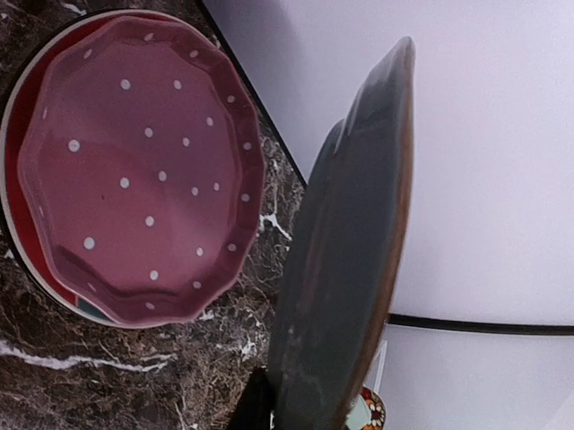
**Question:** What distance separates the point at column 466, row 162 from the camera (cm)? No need to be exact.
**Answer:** 35

**Question:** What distance separates the point at column 430, row 275 from the camera (cm)? No need to be exact.
**Answer:** 65

**Question:** What distance separates the point at column 268, row 248 from the camera (cm)? No need to be exact.
**Answer:** 37

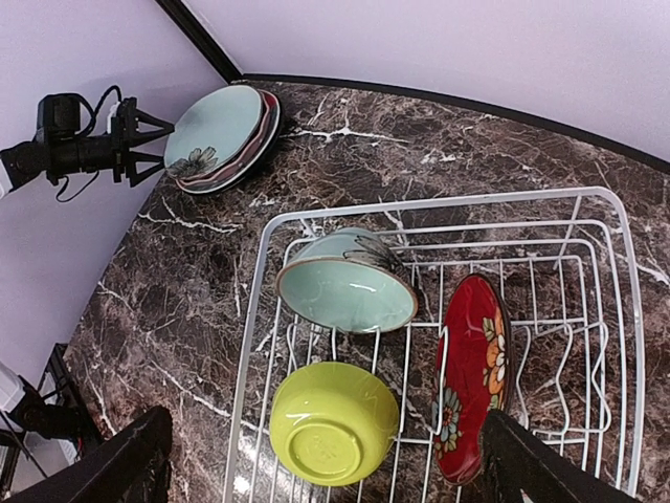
**Question:** What distance separates the point at column 143, row 362 from the camera (cm)? No need to be exact.
**Answer:** 48

**Question:** What distance separates the point at column 446, row 362 from the camera (cm)? No need to be exact.
**Answer:** 27

**Question:** What distance separates the point at column 283, row 17 from the camera (cm)? No need to be exact.
**Answer:** 49

